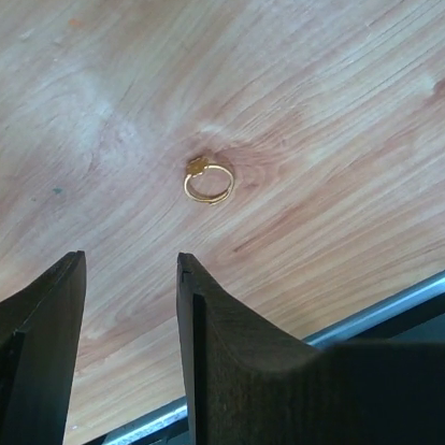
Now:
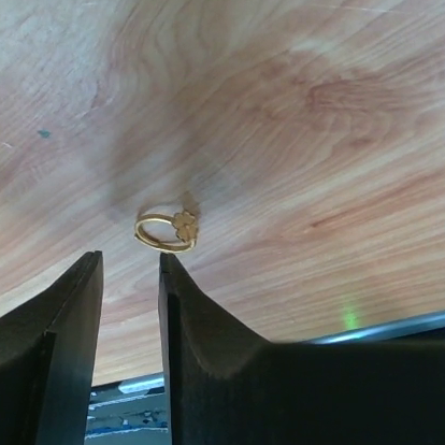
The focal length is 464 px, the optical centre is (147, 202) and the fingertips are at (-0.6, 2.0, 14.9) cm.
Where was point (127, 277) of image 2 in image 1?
[110, 310]
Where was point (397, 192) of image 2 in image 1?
[281, 221]
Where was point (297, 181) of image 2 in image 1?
[218, 216]
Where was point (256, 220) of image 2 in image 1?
[197, 249]
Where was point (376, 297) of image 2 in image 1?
[293, 311]
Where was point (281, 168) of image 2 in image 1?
[207, 207]
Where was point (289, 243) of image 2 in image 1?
[222, 267]
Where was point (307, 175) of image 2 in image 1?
[224, 212]
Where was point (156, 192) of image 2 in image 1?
[128, 232]
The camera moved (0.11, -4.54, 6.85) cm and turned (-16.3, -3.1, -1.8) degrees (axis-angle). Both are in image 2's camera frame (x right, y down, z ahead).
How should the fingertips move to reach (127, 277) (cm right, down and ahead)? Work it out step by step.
Match in image 1: (110, 310)
Lens distortion: small
With the camera's turn undone = (110, 310) rotated by (16.3, 3.1, 1.8) degrees = (135, 175)
Parallax in y = 175 − 277 = -102 px
Pixels from centre = 175 − 202 = -27 px
Depth = (focal length × move down − pixels from centre × move ahead) / parallax = (464 × (-4.54) − (-27) × 6.85) / (-102) = (-2106.56 − (-184.95)) / (-102) = -1921.61 / (-102) = 18.8 cm
Right of the camera = (x − centre x) × depth / focal length = (127 − 147) × 18.8 / 464 = -0.8 cm
Down from the camera = (y − centre y) × depth / focal length = (277 − 202) × 18.8 / 464 = 3.0 cm
Offset = (right, down, depth) − fingertips = (-0.8, 3.0, 18.8) − (-0.6, 2.0, 14.9) = (-0.2, 1.0, 3.9) cm
Between the fingers? no
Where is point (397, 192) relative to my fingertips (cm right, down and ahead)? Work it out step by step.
Match in image 1: (281, 221)
Lens distortion: small
With the camera's turn undone = (281, 221) rotated by (16.3, 3.1, 1.8) degrees = (315, 91)
Parallax in y = 91 − 192 = -101 px
Pixels from centre = 91 − 202 = -111 px
Depth = (focal length × move down − pixels from centre × move ahead) / parallax = (464 × (-4.54) − (-111) × 6.85) / (-101) = (-2106.56 − (-760.35)) / (-101) = -1346.21 / (-101) = 13.3 cm
Right of the camera = (x − centre x) × depth / focal length = (397 − 147) × 13.3 / 464 = 7.2 cm
Down from the camera = (y − centre y) × depth / focal length = (192 − 202) × 13.3 / 464 = -0.3 cm
Offset = (right, down, depth) − fingertips = (7.2, -0.3, 13.3) − (-0.6, 2.0, 14.9) = (7.8, -2.3, -1.6) cm
Between the fingers? no
